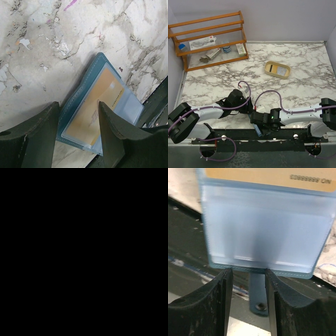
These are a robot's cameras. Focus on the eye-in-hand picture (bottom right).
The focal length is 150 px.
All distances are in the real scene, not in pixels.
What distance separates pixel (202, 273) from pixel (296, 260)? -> Approximately 10.5 cm.
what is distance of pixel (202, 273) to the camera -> About 17.3 cm.
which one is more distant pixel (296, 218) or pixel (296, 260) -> Pixel (296, 260) is farther.
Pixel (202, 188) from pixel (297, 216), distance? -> Roughly 7.2 cm.
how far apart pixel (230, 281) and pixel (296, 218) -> Roughly 7.7 cm in a straight line.
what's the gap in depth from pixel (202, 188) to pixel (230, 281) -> Pixel (230, 281) is 2.6 cm farther back.
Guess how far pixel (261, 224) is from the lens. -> Maybe 11.9 cm.
